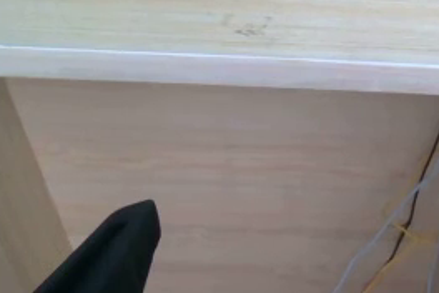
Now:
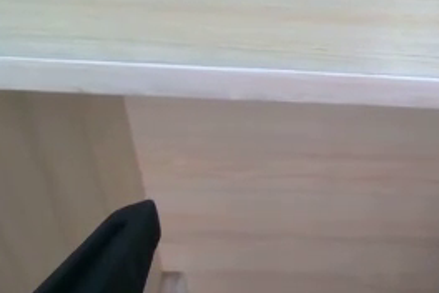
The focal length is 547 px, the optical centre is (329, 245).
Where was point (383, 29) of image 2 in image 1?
[59, 6]
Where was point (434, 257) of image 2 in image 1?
[344, 248]
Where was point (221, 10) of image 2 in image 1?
out of view
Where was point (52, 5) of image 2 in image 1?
out of view
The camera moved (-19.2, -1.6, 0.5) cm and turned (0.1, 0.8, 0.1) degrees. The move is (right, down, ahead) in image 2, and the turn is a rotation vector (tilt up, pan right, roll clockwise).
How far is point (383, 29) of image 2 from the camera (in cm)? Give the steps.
Same point in image 1: (59, 6)
Lens distortion: small
Without the rotation = (59, 6) rotated by (-0.1, -0.8, -0.1) degrees = (49, 6)
Parallax in x = 49 - 383 = -334 px
Pixels from centre = 49 - 329 = -280 px
Depth = (focal length × move right - pixels from centre × move ahead) / parallax = (547 × (-19.2) - (-280) × 0.5) / (-334) = (-10502.4 - (-140)) / (-334) = -10362.4 / (-334) = 31.0 cm
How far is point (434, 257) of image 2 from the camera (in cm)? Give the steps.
Same point in image 1: (344, 248)
Lens distortion: small
Without the rotation = (344, 248) rotated by (-0.1, -0.8, -0.1) degrees = (336, 249)
Parallax in x = 336 - 434 = -98 px
Pixels from centre = 336 - 329 = 7 px
Depth = (focal length × move right - pixels from centre × move ahead) / parallax = (547 × (-19.2) - 7 × 0.5) / (-98) = (-10502.4 - 3.5) / (-98) = -10505.9 / (-98) = 107.2 cm
